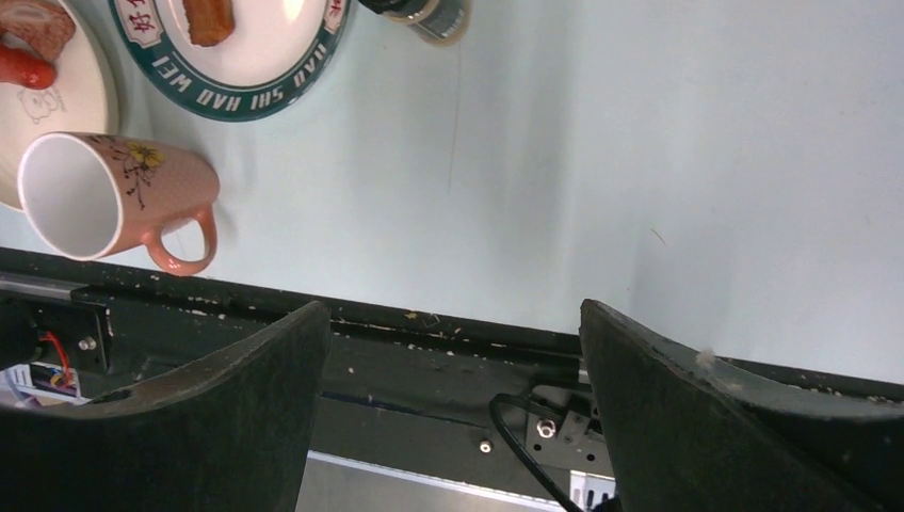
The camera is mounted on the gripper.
1. If you index the photo as a matrix with rows counted from the top, does the sausage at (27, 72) sit in a later row than the mug?
no
2. Rotate this image 180 degrees: would the sausage then appear lower than the mug?
yes
3. Which side of the frame should the arm head for if it wants to touch the mug: right or left?
left
4. Would the sausage survive a crop that discards the left half of the image?
no
5. A stop to keep the sausage from being dragged toward the gripper should go on which side of the sausage, left or right, in the camera's view?
right
